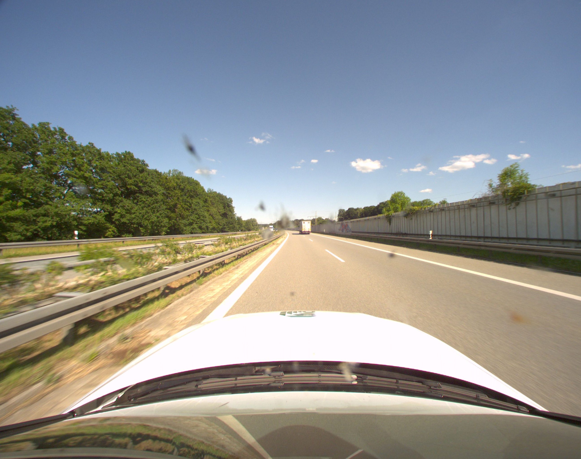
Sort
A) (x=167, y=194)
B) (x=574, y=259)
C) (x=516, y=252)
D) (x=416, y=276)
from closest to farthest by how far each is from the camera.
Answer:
(x=416, y=276) → (x=574, y=259) → (x=516, y=252) → (x=167, y=194)

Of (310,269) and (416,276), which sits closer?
(416,276)

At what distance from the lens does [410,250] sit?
44.7ft

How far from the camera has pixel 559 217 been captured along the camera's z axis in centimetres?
891

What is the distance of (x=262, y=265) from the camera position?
9.20m

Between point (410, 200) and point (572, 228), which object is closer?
point (572, 228)

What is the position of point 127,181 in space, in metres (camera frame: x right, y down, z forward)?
(-36.16, -9.99, 47.05)

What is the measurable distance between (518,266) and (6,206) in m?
48.4

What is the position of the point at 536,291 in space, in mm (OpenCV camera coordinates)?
(5473, 1403, 4906)

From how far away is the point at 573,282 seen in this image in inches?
218

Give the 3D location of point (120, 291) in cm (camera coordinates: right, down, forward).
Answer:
(-263, 94, 328)

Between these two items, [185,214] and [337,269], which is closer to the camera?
[337,269]

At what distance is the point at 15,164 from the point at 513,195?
52610 mm

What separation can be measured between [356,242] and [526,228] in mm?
13152

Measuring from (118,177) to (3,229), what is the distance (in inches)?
860

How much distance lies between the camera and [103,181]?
43.0 metres

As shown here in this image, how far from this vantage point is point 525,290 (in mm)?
5053

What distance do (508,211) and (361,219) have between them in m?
24.5

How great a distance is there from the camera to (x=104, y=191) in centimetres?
4777

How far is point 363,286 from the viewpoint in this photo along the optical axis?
18.6 ft

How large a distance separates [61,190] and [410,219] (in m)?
59.4

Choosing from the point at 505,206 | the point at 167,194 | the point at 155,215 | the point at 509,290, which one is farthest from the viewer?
the point at 167,194

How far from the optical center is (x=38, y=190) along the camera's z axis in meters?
29.9
